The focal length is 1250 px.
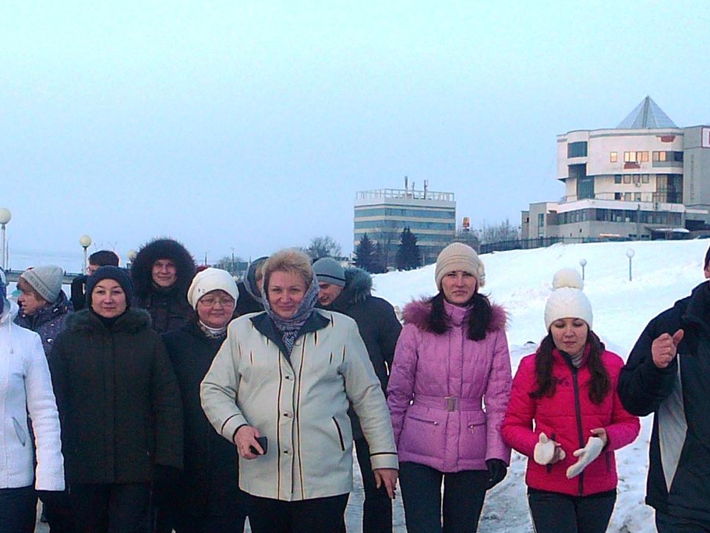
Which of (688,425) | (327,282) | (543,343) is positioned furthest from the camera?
(327,282)

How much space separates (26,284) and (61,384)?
6.73 ft

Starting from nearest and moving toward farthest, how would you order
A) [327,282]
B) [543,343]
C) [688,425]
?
[688,425] → [543,343] → [327,282]

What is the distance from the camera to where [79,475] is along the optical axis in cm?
636

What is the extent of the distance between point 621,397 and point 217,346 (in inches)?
102

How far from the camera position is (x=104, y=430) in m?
6.40

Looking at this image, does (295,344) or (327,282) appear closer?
(295,344)

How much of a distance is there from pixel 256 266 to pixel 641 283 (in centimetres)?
5665

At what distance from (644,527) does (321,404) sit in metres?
3.85

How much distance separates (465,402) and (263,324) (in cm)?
110

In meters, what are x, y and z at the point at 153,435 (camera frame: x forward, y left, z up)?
(6.54, 1.06, -0.89)

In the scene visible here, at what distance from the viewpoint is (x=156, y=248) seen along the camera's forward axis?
339 inches

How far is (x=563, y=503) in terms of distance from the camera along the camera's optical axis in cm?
593

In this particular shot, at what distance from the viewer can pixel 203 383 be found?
235 inches

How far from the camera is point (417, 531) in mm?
6093

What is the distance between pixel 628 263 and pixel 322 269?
207 feet

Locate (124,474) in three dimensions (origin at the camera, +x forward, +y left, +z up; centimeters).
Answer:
(637, 119, -108)

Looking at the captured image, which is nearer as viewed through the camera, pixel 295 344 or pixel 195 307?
pixel 295 344

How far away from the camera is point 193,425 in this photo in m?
6.78

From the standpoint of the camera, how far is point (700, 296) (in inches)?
205

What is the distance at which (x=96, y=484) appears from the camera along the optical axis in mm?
6398

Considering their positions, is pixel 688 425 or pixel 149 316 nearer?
pixel 688 425

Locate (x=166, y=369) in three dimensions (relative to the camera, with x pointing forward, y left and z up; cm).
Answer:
(661, 100, -55)
